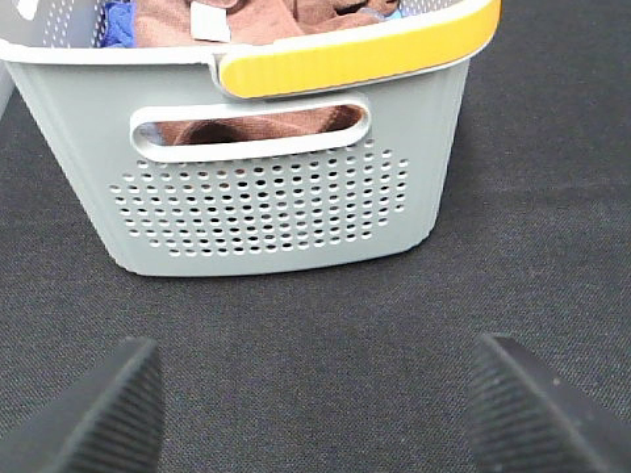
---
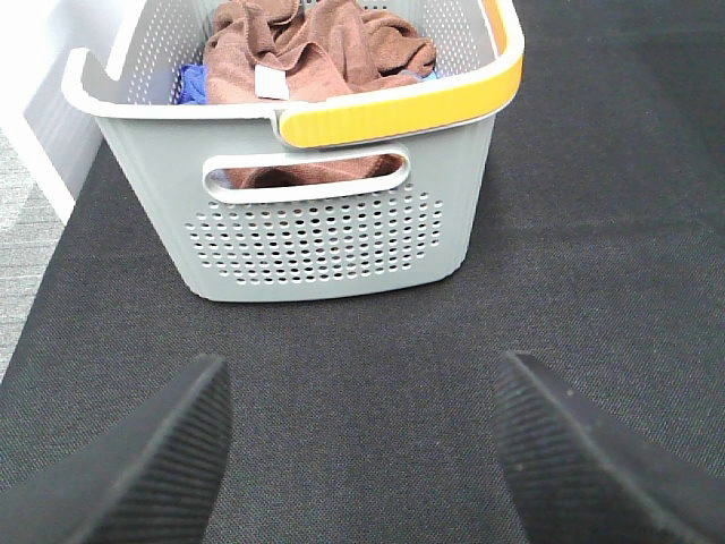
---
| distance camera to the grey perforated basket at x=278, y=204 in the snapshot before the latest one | 38 cm |
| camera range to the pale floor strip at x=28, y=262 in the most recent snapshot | 130 cm |
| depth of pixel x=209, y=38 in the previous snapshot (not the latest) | 46 cm |
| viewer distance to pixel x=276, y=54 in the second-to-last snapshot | 28 cm |
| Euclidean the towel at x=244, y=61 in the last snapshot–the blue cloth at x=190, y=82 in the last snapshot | 6 cm |
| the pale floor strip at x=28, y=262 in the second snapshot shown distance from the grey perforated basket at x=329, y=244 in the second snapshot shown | 118 cm |
